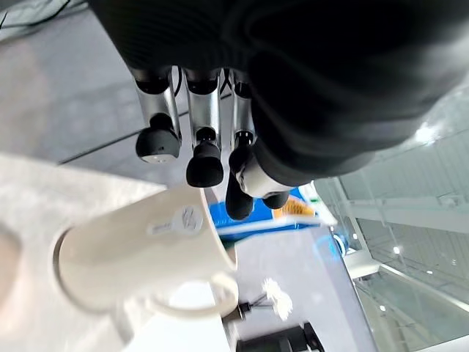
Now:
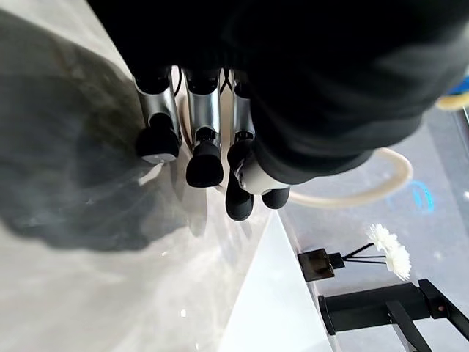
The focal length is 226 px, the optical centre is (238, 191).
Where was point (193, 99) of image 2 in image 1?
on the gripper
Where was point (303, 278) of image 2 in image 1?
[219, 324]
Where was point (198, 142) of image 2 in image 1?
on the gripper
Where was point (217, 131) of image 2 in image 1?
on the gripper
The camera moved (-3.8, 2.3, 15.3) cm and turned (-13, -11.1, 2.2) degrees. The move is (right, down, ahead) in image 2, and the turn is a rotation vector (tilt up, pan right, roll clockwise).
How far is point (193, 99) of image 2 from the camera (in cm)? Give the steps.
Same point in image 1: it moves with the camera, so can't triangulate
Estimated depth ≈ 13.5 cm
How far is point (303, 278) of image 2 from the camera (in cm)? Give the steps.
Same point in image 1: (219, 324)
Lens distortion: small
With the camera's turn undone = (219, 324) rotated by (13, 11.1, -2.2) degrees = (267, 262)
Parallax in x = 267 − 303 = -36 px
Pixels from centre = 267 − 238 = 29 px
Depth = (focal length × move right − pixels from centre × move ahead) ÷ parallax = (226 × (-3.8) − 29 × 15.3) ÷ (-36) = (-858.8 − 443.7) ÷ (-36) = -1302.5 ÷ (-36) = 36.2 cm
